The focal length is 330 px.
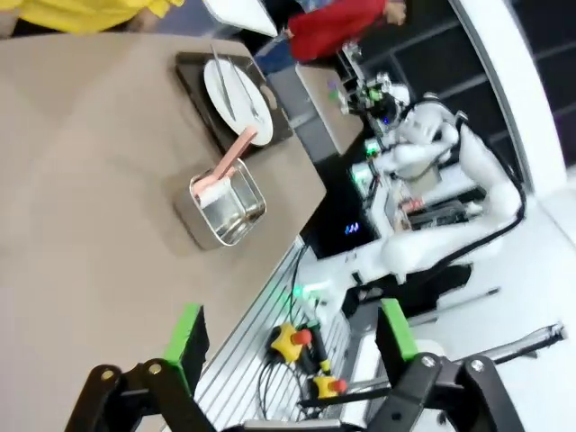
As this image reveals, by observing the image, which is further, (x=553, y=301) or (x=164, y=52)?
(x=553, y=301)

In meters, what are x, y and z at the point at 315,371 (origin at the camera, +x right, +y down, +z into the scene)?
(0.087, 0.455, 0.919)

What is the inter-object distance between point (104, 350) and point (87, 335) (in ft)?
0.095

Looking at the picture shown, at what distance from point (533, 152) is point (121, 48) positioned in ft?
15.156

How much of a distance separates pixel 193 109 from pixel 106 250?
0.382 meters

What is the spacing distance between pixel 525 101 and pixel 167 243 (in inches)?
173.92

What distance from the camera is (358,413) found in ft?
3.234

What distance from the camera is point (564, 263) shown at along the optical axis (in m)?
2.653

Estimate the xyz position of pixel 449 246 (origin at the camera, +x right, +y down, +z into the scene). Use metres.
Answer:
(0.441, 0.068, 0.811)

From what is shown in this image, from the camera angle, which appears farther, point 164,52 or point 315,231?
point 315,231

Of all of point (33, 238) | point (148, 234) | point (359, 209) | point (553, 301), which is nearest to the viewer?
point (33, 238)

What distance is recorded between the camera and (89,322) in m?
0.330

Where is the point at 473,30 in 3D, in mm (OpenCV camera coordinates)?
(2248, -2297, 2999)

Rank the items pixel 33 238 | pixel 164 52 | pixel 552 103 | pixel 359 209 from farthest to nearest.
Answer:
1. pixel 552 103
2. pixel 359 209
3. pixel 164 52
4. pixel 33 238

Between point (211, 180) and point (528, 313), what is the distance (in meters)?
3.432

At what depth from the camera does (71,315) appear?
0.313 metres

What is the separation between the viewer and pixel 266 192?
2.564 feet

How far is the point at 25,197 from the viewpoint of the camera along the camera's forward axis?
11.95 inches

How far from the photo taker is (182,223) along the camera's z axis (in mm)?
522

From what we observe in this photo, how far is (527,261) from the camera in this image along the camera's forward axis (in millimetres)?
3074

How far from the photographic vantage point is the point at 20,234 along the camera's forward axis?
0.940ft

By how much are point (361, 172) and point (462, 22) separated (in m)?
2.842

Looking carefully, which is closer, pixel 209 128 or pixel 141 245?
pixel 141 245
